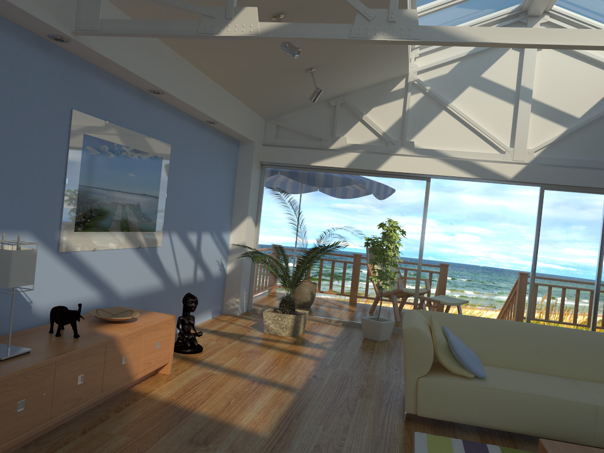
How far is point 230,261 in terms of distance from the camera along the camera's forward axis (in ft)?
21.8

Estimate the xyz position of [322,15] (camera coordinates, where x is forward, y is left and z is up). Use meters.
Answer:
(4.34, -0.17, 1.76)

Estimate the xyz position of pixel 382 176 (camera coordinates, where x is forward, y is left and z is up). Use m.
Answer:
(6.66, -1.02, 0.63)

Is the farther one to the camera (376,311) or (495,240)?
(495,240)

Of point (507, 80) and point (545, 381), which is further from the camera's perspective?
point (507, 80)

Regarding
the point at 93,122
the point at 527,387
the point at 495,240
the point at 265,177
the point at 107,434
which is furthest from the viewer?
the point at 495,240

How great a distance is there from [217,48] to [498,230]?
9890 mm

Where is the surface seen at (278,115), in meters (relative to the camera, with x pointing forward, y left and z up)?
(6.88, 0.31, 1.45)

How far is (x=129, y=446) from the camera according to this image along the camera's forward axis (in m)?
2.76

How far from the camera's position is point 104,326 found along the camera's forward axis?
342 centimetres

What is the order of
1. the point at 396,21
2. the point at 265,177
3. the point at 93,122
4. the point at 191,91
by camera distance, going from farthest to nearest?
the point at 265,177 → the point at 191,91 → the point at 93,122 → the point at 396,21

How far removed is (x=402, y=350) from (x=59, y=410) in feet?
12.2

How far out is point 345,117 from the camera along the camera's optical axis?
6.75m

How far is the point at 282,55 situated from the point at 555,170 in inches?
138

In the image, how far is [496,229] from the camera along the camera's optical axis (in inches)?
494

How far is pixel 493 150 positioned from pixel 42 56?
5072mm

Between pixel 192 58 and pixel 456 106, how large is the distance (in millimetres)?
3468

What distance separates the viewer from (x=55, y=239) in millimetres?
3376

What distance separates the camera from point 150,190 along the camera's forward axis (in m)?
4.51

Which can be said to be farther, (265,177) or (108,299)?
(265,177)

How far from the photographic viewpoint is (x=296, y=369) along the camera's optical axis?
449cm

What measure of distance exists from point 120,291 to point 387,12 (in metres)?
2.93

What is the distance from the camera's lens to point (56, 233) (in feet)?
11.1
